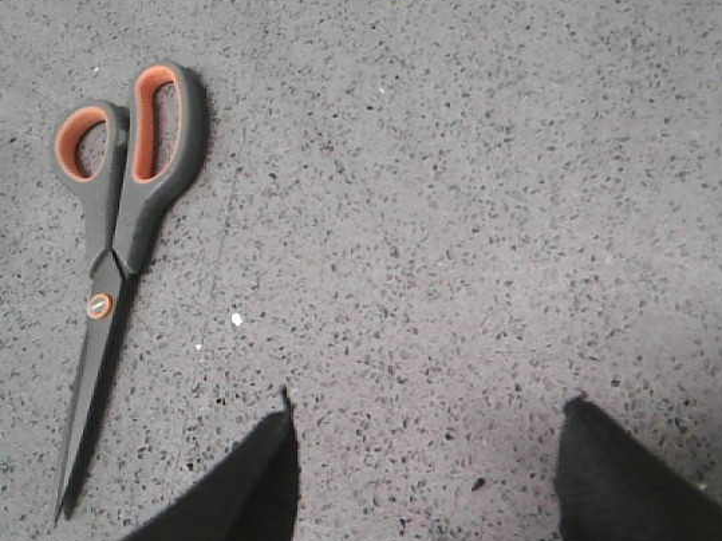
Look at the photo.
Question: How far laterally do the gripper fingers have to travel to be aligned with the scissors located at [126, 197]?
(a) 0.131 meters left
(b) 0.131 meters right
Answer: a

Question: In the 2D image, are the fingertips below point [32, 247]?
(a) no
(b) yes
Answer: b

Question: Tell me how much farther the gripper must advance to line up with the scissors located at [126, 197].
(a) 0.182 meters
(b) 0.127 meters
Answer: a

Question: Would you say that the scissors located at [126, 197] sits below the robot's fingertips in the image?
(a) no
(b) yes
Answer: a

